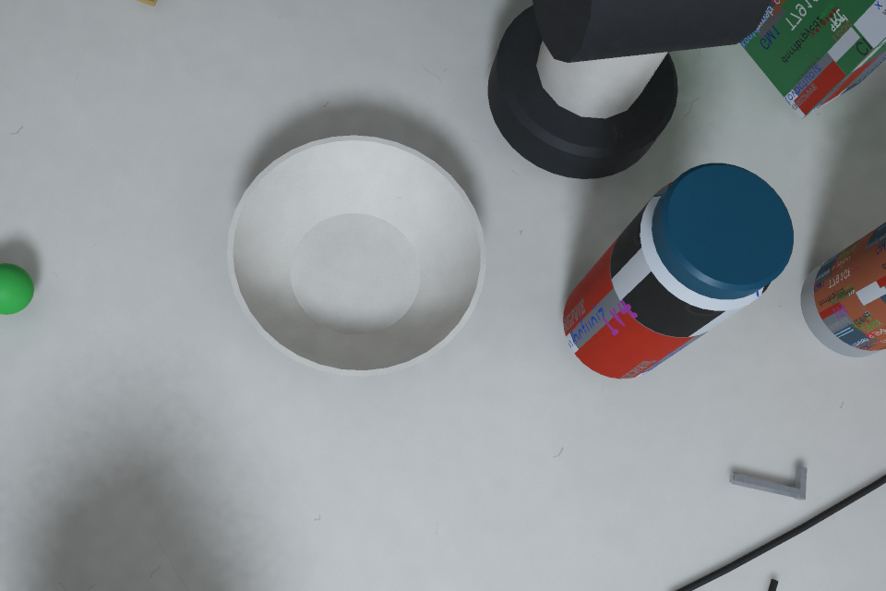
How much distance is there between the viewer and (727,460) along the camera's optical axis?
48.8 cm

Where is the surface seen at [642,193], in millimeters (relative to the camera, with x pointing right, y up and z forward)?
(120, 61, 534)

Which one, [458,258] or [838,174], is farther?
[838,174]

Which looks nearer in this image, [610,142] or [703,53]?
[610,142]

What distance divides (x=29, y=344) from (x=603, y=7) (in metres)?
0.325

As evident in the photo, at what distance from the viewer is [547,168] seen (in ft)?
1.715

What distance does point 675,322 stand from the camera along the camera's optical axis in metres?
0.394

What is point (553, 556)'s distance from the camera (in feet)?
1.502

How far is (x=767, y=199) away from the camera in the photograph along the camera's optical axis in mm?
371

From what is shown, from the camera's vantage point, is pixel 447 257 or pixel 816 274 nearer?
pixel 447 257

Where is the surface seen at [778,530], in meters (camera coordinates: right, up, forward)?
(0.180, -0.126, 0.479)

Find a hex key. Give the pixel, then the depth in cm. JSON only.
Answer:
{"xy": [774, 486], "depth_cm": 48.1}

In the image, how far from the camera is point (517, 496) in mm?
465

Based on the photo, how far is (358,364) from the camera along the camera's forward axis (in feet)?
1.476

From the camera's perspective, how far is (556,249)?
51.4cm

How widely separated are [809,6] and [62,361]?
45.8cm

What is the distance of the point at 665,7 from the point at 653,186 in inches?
6.01

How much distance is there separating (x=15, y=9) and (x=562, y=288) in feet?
1.159
